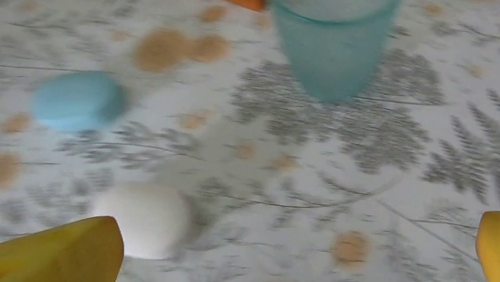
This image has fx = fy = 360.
Operator: In the image, to point at the teal cup at pixel [335, 10], up or down for the end effector?
Robot: up
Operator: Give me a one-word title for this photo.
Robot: Tabletop
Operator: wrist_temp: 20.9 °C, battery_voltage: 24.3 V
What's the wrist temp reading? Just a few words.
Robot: It's 20.9 °C
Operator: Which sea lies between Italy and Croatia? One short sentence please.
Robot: The Adriatic Sea lies between Italy and Croatia.
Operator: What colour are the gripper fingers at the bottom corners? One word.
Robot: Yellow
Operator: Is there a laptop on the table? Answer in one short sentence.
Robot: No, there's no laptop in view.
Operator: What distance separates the teal cup at pixel [335, 10] from the camera?
Robot: approximately 0.211 metres
Operator: which way to nudge the arm for the teal cup at pixel [335, 10], left or right
Robot: right
